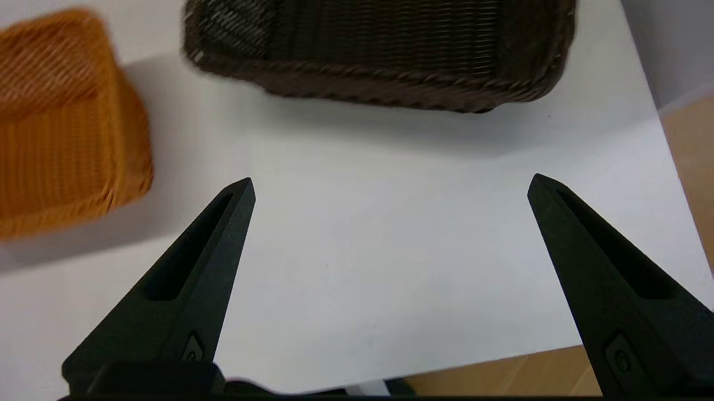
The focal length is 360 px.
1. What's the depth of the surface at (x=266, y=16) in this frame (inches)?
15.7
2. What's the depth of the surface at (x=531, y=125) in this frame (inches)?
14.1
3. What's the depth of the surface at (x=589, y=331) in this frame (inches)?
3.5
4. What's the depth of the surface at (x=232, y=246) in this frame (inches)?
4.1
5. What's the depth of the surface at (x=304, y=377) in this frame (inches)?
14.0
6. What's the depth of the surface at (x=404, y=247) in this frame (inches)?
14.1
